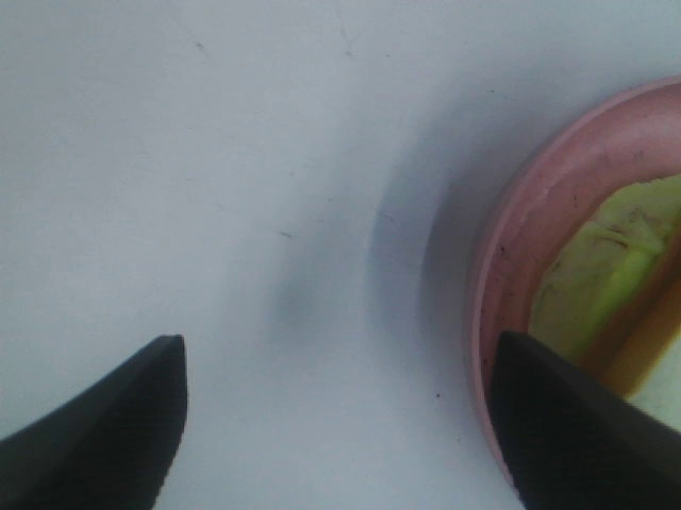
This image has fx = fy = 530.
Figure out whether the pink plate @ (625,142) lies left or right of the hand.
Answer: Right.
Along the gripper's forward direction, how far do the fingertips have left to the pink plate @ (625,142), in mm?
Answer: 124 mm.
